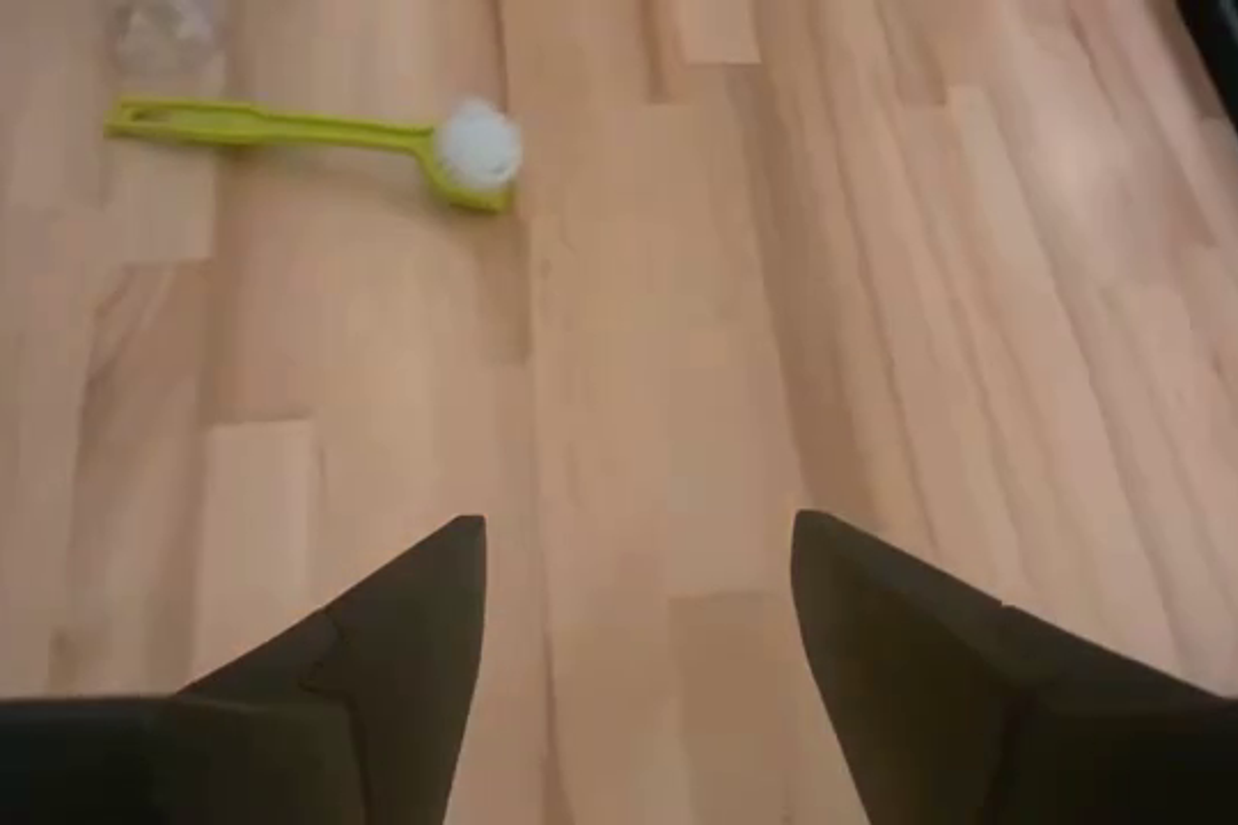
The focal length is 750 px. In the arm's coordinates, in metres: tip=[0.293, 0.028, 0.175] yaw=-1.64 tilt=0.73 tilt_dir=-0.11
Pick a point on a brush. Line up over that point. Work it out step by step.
Brush: at (308, 134)
Going straight down, the gripper lands at: (581, 642)
Offset right in the picture ≈ -0.127 m
Offset up in the picture ≈ 0.220 m
Picture right, in the arm's axes = (cos(yaw), sin(yaw)) = (cos(-1.64), sin(-1.64)) = (-0.069, -0.998)
Picture up, in the arm's axes = (-sin(yaw), cos(yaw)) = (0.998, -0.069)
Move = offset right × picture right + offset up × picture up = -0.127 × (-0.069, -0.998) + 0.220 × (0.998, -0.069) = (0.228, 0.112) m
Goal = tip + move = (0.293, 0.028) + (0.228, 0.112) = (0.521, 0.140) m
Length of the move = √(0.228² + 0.112²) = 0.254 m
Lined up to begin with (within 0.02 m)? 0.254 ≥ 0.02, so no
